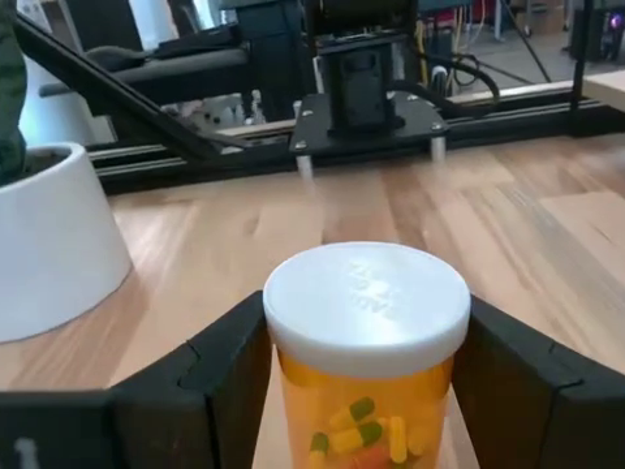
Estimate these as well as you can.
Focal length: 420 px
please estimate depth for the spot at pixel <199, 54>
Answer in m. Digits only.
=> 0.741
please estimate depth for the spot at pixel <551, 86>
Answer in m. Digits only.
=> 0.388
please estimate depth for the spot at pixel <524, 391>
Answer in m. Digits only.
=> 0.068
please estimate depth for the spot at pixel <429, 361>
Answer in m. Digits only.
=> 0.076
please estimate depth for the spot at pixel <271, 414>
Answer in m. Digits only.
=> 0.151
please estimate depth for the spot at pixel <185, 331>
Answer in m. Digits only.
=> 0.199
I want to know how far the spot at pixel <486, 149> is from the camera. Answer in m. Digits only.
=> 0.341
